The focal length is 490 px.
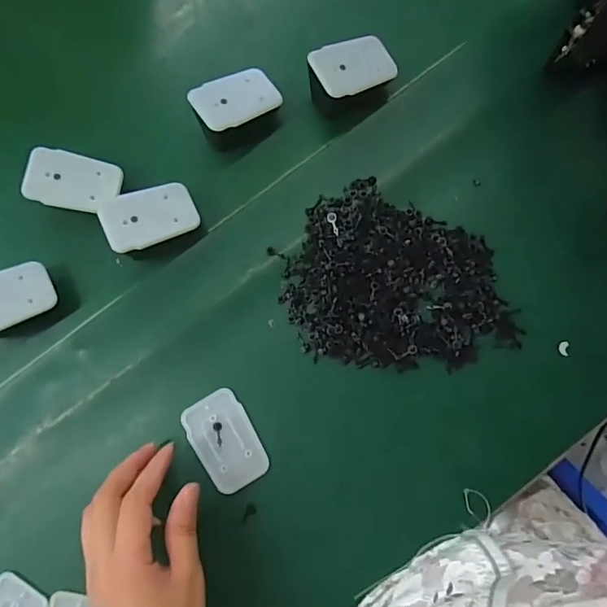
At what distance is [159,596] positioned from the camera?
0.911ft

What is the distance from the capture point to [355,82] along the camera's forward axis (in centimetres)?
37.6

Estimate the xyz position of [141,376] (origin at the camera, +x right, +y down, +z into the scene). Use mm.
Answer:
(-127, 57, 380)

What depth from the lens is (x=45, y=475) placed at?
36.9 centimetres

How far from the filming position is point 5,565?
0.356 m

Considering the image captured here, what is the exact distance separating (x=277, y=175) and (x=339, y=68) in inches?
3.71

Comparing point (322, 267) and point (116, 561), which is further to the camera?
point (322, 267)

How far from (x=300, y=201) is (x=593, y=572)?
0.990ft

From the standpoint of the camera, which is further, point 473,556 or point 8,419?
point 8,419

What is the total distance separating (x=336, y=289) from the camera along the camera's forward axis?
0.374 metres

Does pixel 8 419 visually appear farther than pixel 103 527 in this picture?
Yes

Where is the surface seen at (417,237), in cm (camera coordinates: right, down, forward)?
(8.9, -5.2, 38.1)

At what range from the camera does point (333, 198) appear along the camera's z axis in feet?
1.273

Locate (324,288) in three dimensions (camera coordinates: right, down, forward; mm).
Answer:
(16, -12, 376)

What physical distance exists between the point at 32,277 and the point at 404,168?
0.996 ft

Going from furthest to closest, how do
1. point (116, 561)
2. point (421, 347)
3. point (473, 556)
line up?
1. point (421, 347)
2. point (116, 561)
3. point (473, 556)

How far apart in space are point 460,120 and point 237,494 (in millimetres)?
344

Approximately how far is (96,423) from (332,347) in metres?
0.191

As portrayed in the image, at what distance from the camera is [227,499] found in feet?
1.171

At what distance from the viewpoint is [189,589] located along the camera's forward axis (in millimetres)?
288

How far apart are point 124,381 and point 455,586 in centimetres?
27.1

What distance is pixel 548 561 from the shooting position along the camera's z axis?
8.06 inches

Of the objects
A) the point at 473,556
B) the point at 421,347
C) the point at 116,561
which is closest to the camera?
the point at 473,556
